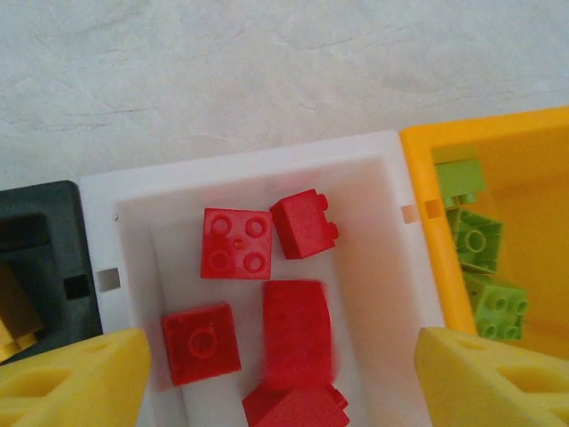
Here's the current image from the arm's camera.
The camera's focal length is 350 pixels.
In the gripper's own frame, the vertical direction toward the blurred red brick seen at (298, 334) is down.
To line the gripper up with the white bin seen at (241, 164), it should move 0.014 meters left and 0.033 meters up.
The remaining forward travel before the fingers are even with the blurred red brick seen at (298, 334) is 0.049 meters.
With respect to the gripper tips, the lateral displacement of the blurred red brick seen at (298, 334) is 0.008 meters right.
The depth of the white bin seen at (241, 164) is 0.126 meters.
